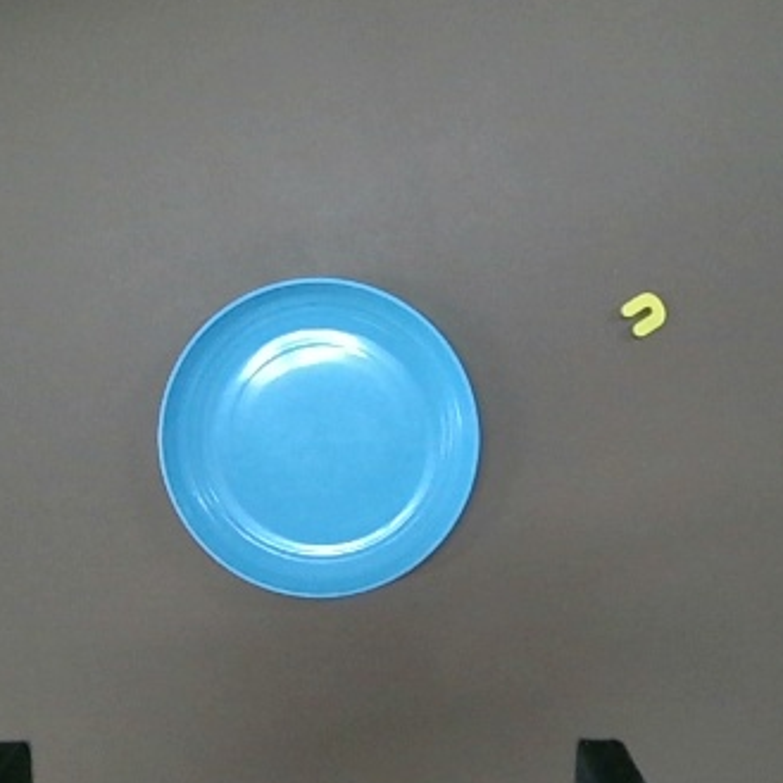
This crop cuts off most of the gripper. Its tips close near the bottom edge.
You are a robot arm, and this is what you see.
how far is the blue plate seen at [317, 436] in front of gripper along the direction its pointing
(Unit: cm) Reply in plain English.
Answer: Close to 42.4 cm.
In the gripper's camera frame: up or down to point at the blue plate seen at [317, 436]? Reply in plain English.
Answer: Up, toward the blue plate seen at [317, 436].
